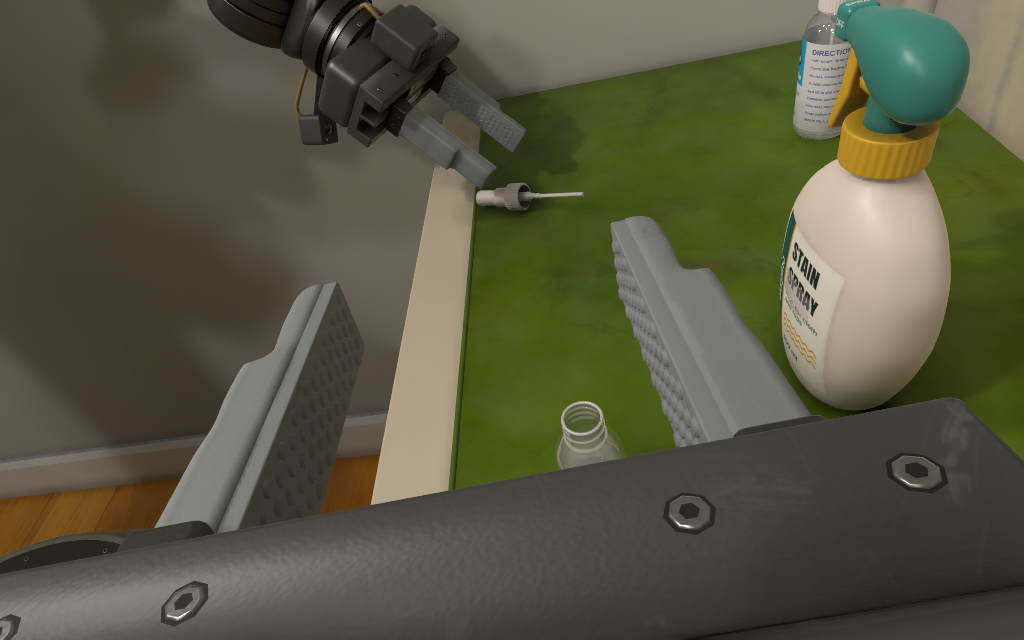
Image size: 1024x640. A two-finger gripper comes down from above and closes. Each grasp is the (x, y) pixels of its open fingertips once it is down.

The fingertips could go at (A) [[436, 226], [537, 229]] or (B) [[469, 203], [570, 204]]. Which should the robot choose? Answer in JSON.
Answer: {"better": "B", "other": "misses"}

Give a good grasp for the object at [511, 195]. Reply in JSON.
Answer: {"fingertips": [[473, 197], [560, 217]]}

